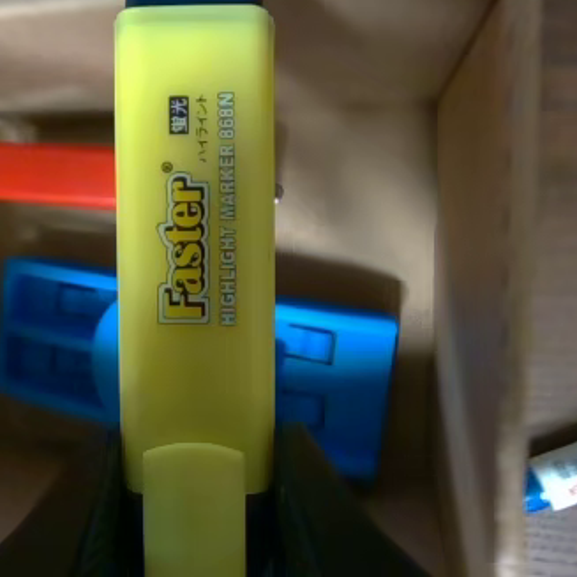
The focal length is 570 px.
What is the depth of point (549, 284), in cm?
18.5
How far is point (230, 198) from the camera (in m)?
0.08
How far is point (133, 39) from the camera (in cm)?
7.6
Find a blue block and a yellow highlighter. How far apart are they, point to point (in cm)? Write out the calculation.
Blue block: pixel (336, 344), depth ≈ 18.3 cm
Yellow highlighter: pixel (194, 30), depth ≈ 7.6 cm
Gap in the image plane ≈ 7.2 cm
Depth gap = 18.3 − 7.6 = 10.7 cm
Straight-line distance = √(gap in the image plane² + depth gap²) = √(7.2² + 10.7²) = 12.9 cm
